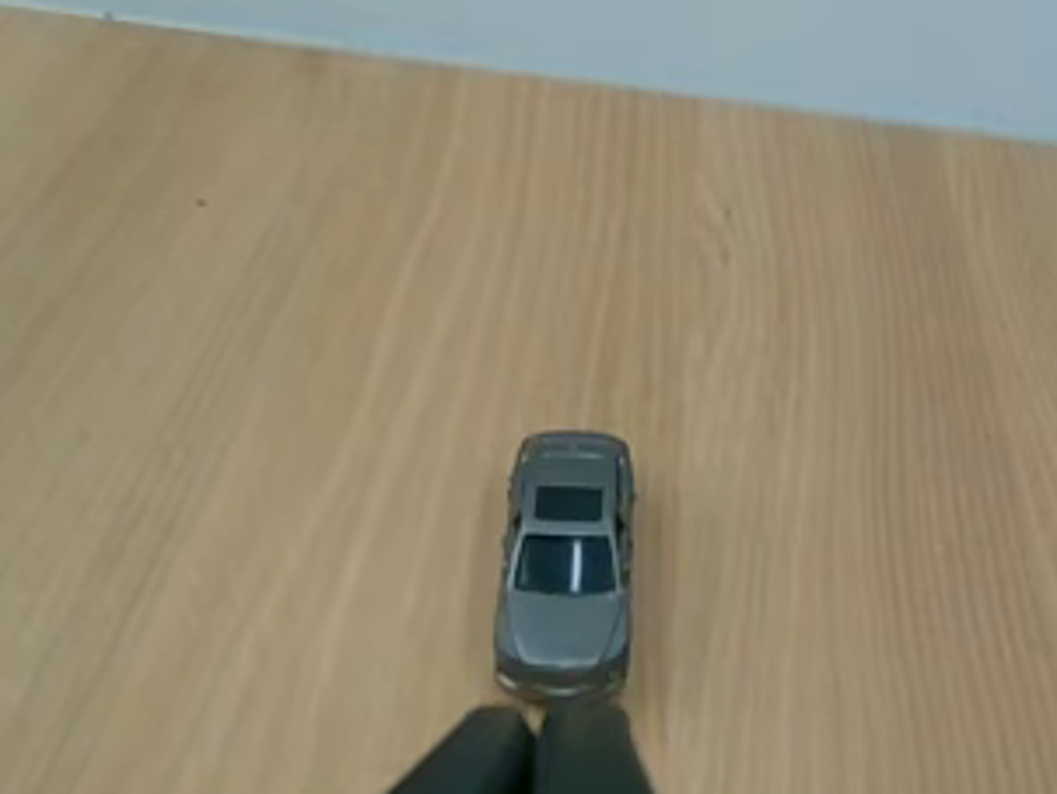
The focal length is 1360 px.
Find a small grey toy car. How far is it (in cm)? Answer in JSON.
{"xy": [568, 536], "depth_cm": 26.9}
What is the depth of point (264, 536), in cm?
28.3
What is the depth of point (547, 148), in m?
0.41
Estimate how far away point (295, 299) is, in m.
0.34
